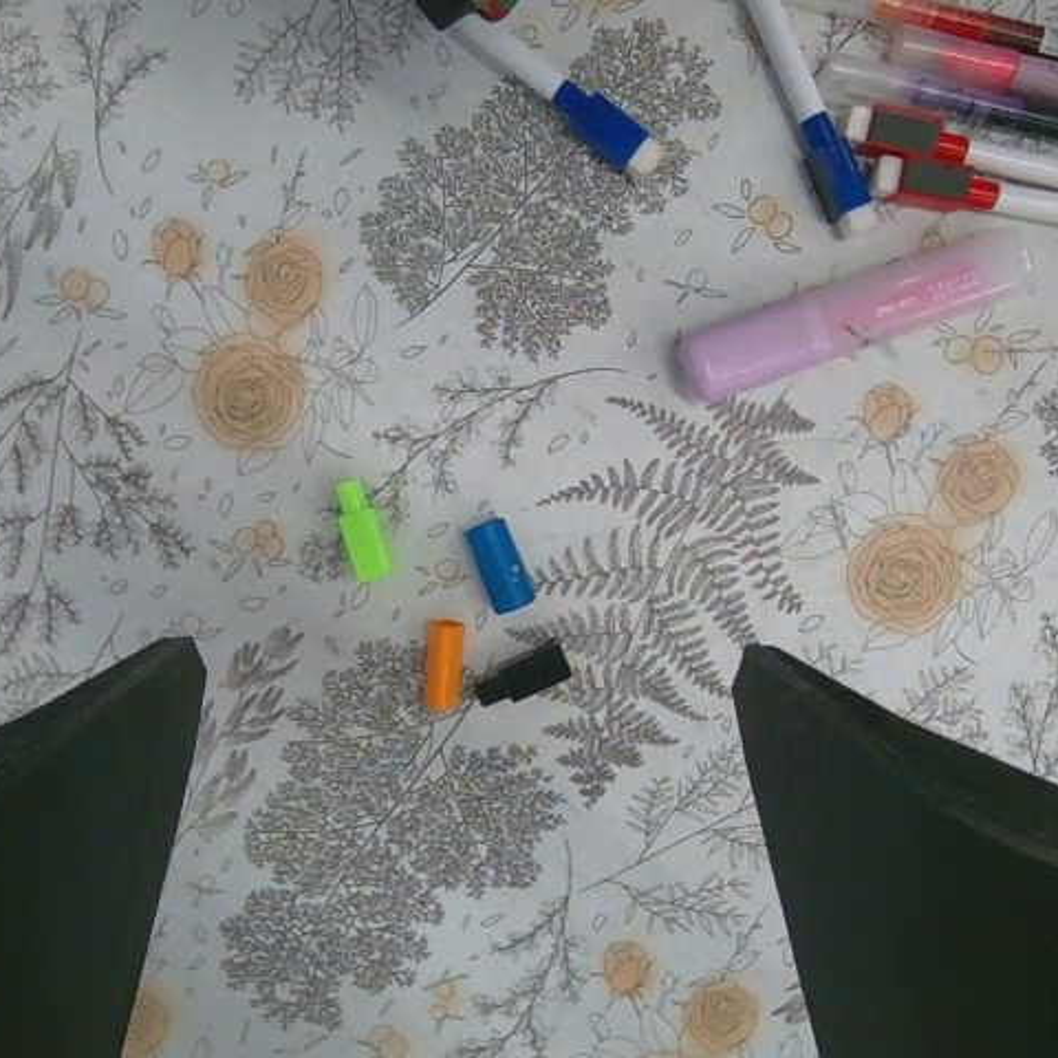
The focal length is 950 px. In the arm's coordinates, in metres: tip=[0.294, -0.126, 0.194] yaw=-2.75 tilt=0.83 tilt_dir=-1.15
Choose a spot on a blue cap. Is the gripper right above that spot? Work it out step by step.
Blue cap: at (490, 541)
Where the gripper would land: (491, 573)
Error right in the picture ≈ -0.001 m
Error up in the picture ≈ 0.011 m
Picture right, in the arm's axes = (cos(yaw), sin(yaw)) = (cos(-2.75), sin(-2.75)) = (-0.924, -0.382)
Picture up, in the arm's axes = (-sin(yaw), cos(yaw)) = (0.382, -0.924)
Move = error right * picture right + error up * picture up = -0.001 * (-0.924, -0.382) + 0.011 * (0.382, -0.924) = (0.005, -0.010) m
Target = tip + move = (0.294, -0.126) + (0.005, -0.010) = (0.299, -0.136) m
Length of the move = sqrt(0.005^2 + (-0.010)^2) = 0.011 m
Lined up (within 0.02 m)? 0.011 < 0.02, so yes
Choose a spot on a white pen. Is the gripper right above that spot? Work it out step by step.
White pen: at (931, 186)
Where the gripper would land: (491, 573)
Error right in the picture ≈ 0.144 m
Error up in the picture ≈ 0.129 m
Picture right, in the arm's axes = (cos(yaw), sin(yaw)) = (cos(-2.75), sin(-2.75)) = (-0.924, -0.382)
Picture up, in the arm's axes = (-sin(yaw), cos(yaw)) = (0.382, -0.924)
Move = error right * picture right + error up * picture up = 0.144 * (-0.924, -0.382) + 0.129 * (0.382, -0.924) = (-0.084, -0.174) m
Target = tip + move = (0.294, -0.126) + (-0.084, -0.174) = (0.210, -0.300) m
Length of the move = sqrt((-0.084)^2 + (-0.174)^2) = 0.193 m
Lined up (within 0.02 m)? 0.193 >= 0.02, so no
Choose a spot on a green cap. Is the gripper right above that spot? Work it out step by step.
Green cap: at (360, 527)
Where the gripper would land: (491, 573)
Error right in the picture ≈ -0.046 m
Error up in the picture ≈ 0.016 m
Picture right, in the arm's axes = (cos(yaw), sin(yaw)) = (cos(-2.75), sin(-2.75)) = (-0.924, -0.382)
Picture up, in the arm's axes = (-sin(yaw), cos(yaw)) = (0.382, -0.924)
Move = error right * picture right + error up * picture up = -0.046 * (-0.924, -0.382) + 0.016 * (0.382, -0.924) = (0.049, 0.003) m
Target = tip + move = (0.294, -0.126) + (0.049, 0.003) = (0.343, -0.123) m
Length of the move = sqrt(0.049^2 + 0.003^2) = 0.049 m
Lined up (within 0.02 m)? 0.049 >= 0.02, so no
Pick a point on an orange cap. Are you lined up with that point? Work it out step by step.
Orange cap: at (444, 629)
Where the gripper would land: (491, 573)
Error right in the picture ≈ -0.017 m
Error up in the picture ≈ -0.019 m
Picture right, in the arm's axes = (cos(yaw), sin(yaw)) = (cos(-2.75), sin(-2.75)) = (-0.924, -0.382)
Picture up, in the arm's axes = (-sin(yaw), cos(yaw)) = (0.382, -0.924)
Move = error right * picture right + error up * picture up = -0.017 * (-0.924, -0.382) + (-0.019) * (0.382, -0.924) = (0.008, 0.024) m
Target = tip + move = (0.294, -0.126) + (0.008, 0.024) = (0.302, -0.102) m
Length of the move = sqrt(0.008^2 + 0.024^2) = 0.025 m
Lined up (within 0.02 m)? 0.025 >= 0.02, so no
